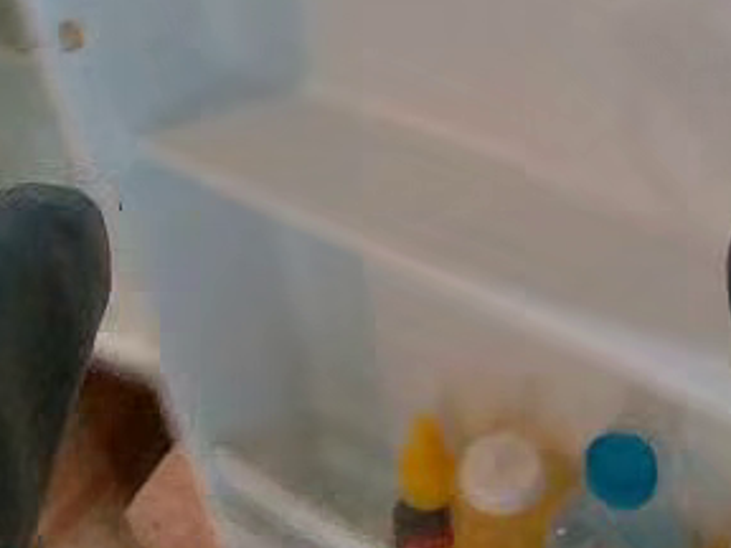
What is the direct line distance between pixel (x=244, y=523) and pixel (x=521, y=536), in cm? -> About 19.5 cm
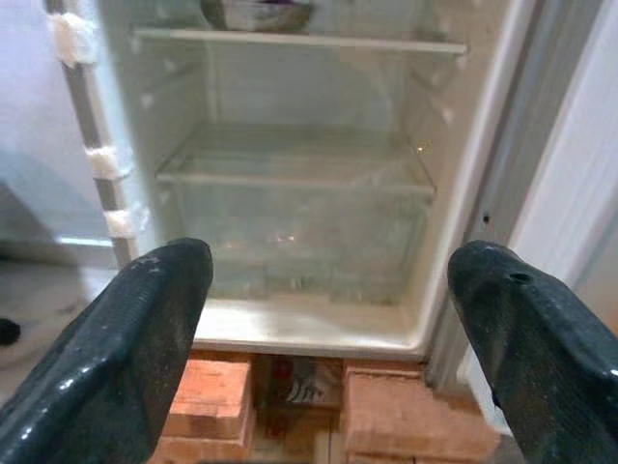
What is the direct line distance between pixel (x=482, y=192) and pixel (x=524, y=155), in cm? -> About 6.5 cm
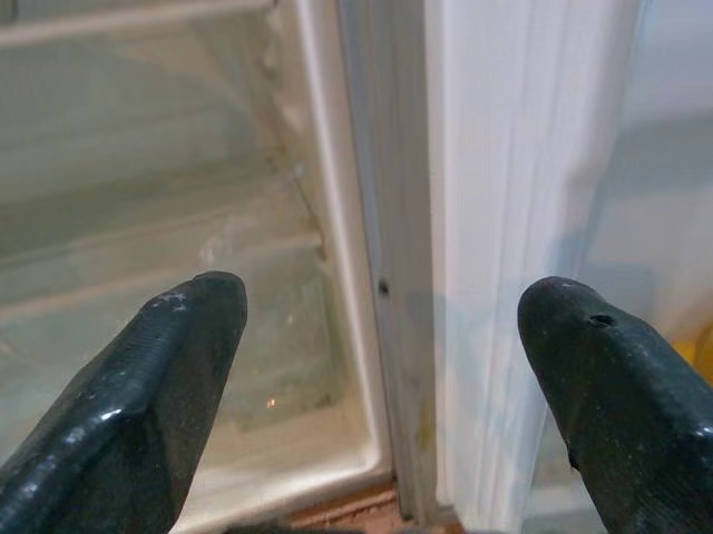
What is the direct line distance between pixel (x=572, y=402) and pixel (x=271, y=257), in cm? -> About 31.3 cm
